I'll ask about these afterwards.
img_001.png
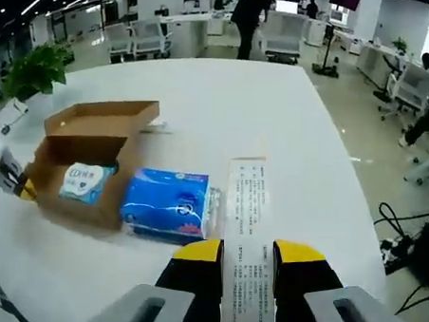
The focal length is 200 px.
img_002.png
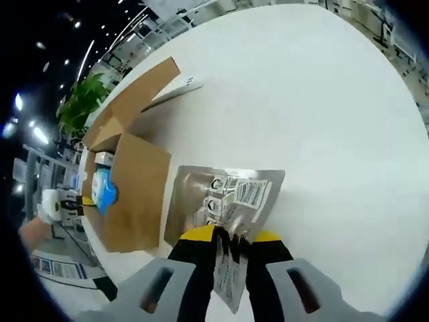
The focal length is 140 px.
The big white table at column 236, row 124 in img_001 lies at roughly 525mm from the camera.
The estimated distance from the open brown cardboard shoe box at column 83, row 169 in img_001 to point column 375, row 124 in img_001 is 2747mm.
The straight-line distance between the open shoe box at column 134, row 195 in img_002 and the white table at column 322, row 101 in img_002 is 272mm.
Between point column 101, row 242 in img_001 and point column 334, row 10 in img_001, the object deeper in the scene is point column 334, row 10 in img_001.
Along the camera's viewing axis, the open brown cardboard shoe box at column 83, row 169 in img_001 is 345mm out.
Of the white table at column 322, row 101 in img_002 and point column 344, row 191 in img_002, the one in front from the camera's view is point column 344, row 191 in img_002.
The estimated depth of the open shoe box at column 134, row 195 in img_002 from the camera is 154mm.
